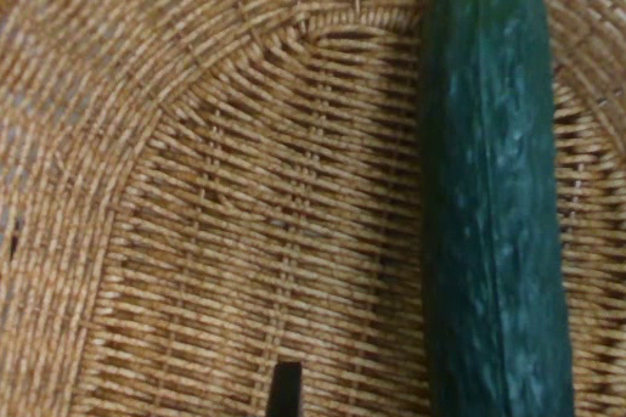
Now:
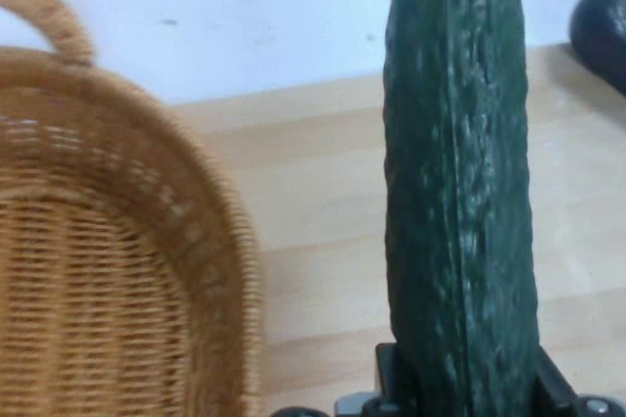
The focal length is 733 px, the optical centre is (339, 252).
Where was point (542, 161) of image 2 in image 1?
out of view
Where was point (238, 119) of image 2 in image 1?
out of view
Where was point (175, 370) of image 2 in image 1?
[613, 339]
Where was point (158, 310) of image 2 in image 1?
[593, 241]
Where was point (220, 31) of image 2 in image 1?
out of view
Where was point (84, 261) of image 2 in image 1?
hidden
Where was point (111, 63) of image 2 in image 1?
out of view
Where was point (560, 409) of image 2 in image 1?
on the gripper
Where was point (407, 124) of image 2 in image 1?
moved
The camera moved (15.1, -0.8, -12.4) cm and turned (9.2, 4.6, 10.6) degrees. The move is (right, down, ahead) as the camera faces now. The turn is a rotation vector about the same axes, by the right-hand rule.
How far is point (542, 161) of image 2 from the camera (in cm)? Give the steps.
Same point in image 1: out of view, so can't triangulate
Depth by eye ≈ 38.2 cm
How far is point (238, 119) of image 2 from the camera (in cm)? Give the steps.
Same point in image 1: out of view, so can't triangulate
Depth by eye ≈ 39.2 cm
